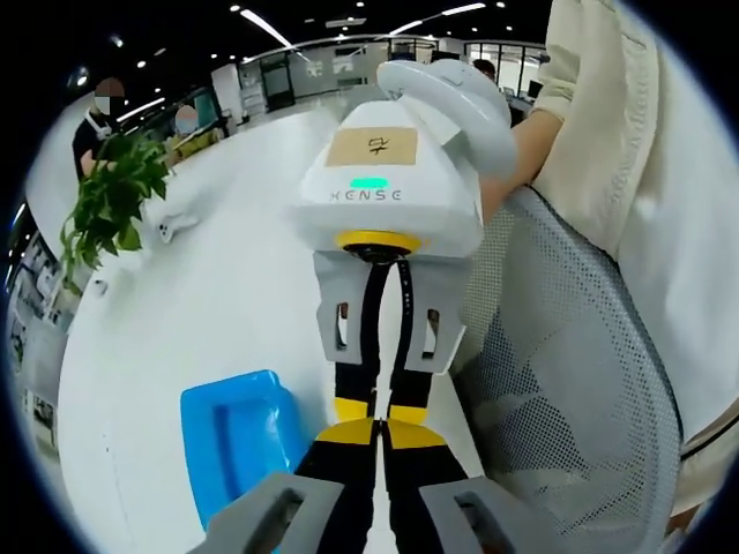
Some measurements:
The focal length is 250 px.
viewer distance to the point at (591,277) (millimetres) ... 147
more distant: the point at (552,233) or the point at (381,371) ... point at (381,371)
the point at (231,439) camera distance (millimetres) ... 194
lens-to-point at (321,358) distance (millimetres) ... 254
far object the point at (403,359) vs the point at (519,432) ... point at (519,432)
